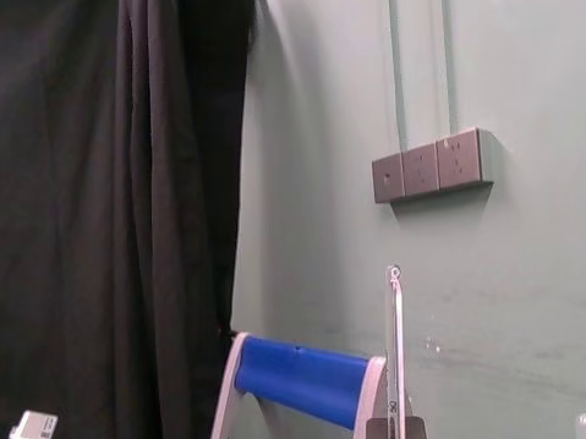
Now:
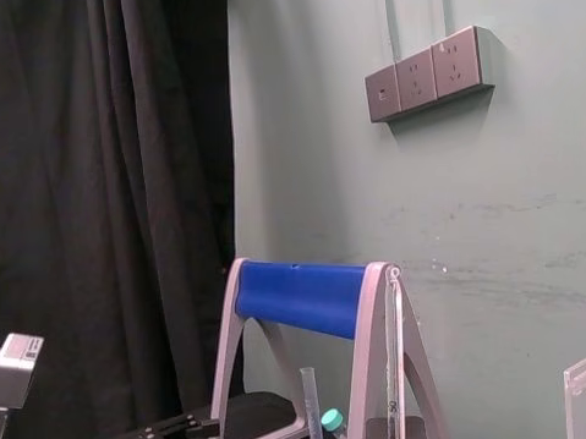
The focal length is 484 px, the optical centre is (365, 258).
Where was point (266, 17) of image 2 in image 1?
[281, 94]
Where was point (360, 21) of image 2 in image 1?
[370, 108]
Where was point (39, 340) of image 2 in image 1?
[53, 419]
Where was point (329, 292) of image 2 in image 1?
[331, 380]
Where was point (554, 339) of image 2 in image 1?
[543, 428]
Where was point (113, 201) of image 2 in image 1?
[118, 258]
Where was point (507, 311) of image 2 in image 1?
[497, 396]
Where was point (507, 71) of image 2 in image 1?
[505, 170]
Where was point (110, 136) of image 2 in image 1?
[123, 196]
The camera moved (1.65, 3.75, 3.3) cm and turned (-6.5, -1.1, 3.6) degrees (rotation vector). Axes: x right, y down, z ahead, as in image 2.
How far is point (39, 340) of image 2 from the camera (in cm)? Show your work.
Match in image 1: (53, 419)
Lens distortion: small
With the camera's turn undone = (53, 419) rotated by (6.5, 1.1, -3.6) degrees = (84, 376)
Shift in x = 84 − 39 = 45 px
Pixels from centre = 84 − 365 = -281 px
Depth = (focal length × move right − pixels from centre × move ahead) / shift = (484 × 1.65 − (-281) × 3.3) / 45 = (798.6 − (-927.3)) / 45 = 1725.9 / 45 = 38.4 cm
